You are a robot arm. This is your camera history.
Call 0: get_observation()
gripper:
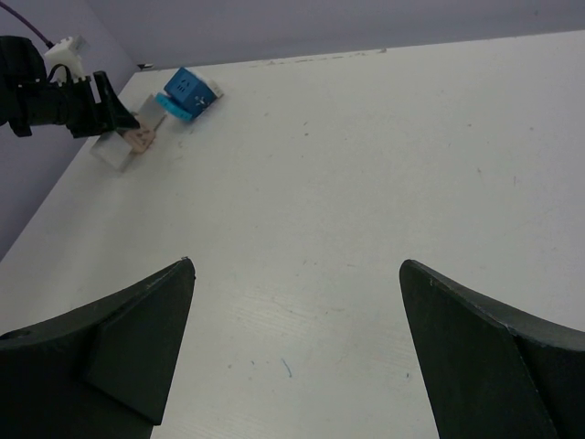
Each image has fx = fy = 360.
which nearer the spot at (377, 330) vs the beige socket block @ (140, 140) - the spot at (377, 330)
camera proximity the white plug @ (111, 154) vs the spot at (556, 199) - the spot at (556, 199)
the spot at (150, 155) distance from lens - 71.6 cm
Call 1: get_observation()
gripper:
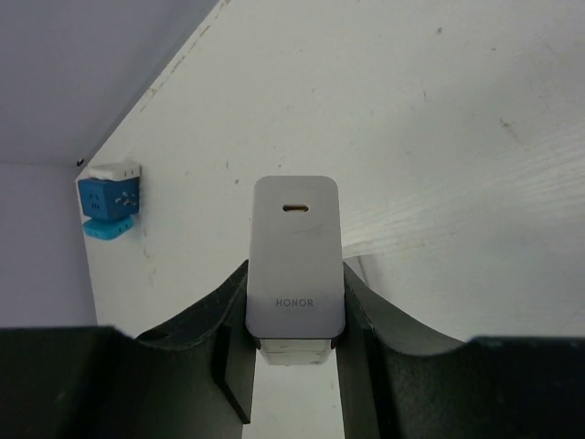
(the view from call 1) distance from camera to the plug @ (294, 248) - 10.9 cm
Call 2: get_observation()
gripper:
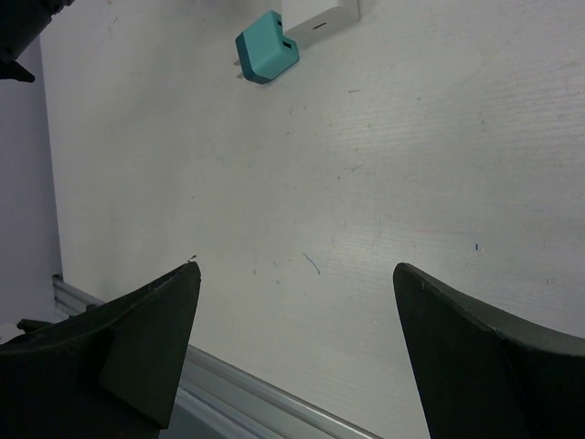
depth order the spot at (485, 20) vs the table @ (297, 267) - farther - the table @ (297, 267)
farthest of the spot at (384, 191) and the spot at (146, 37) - the spot at (146, 37)
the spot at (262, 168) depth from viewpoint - 34.0 cm
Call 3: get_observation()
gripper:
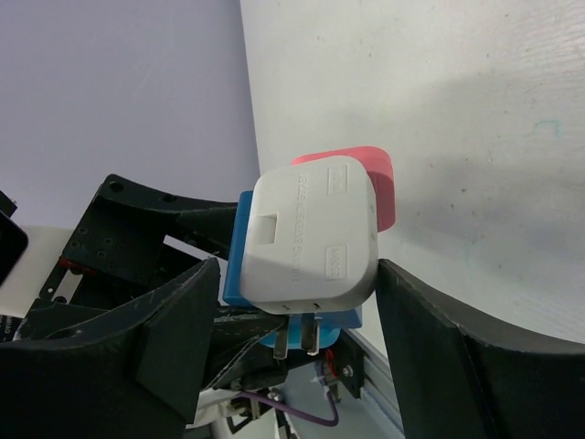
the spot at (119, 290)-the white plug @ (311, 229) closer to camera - the white plug @ (311, 229)
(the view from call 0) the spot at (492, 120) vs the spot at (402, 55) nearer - the spot at (492, 120)
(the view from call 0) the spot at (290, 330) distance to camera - 43.7 cm
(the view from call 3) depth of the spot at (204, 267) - 13.1 cm
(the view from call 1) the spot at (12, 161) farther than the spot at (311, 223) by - 64.2 cm
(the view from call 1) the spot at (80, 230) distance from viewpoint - 82.4 cm
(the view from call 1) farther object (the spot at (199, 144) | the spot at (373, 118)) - the spot at (199, 144)
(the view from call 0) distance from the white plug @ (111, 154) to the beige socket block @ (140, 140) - 6.3 cm
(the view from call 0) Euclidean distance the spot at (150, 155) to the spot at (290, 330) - 48.1 cm
